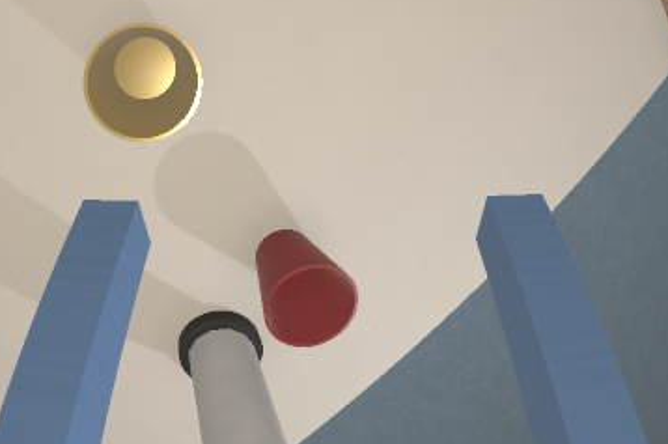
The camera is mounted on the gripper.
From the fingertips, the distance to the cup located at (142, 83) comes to 378 mm.
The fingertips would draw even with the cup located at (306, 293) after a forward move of 255 mm.
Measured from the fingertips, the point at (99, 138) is 395 mm away.
